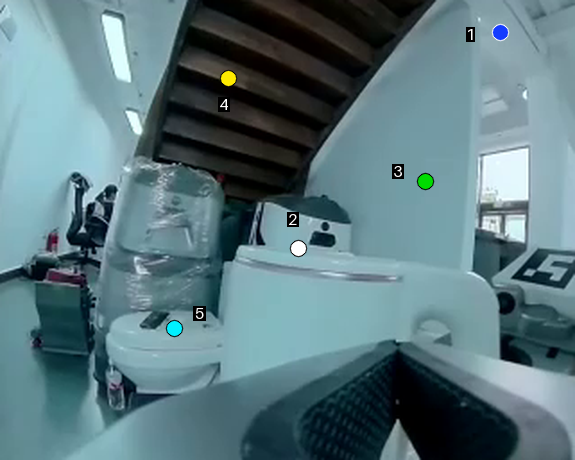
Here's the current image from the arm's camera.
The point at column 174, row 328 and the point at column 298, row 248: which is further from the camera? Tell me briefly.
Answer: The more distant is the point at column 298, row 248.
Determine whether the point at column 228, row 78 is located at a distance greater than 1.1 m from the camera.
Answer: Yes.
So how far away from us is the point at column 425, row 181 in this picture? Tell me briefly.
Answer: Depth: 1.23 m.
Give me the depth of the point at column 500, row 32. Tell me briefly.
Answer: Maybe 1.09 m.
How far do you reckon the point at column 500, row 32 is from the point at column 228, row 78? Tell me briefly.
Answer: Just about 1.84 m.
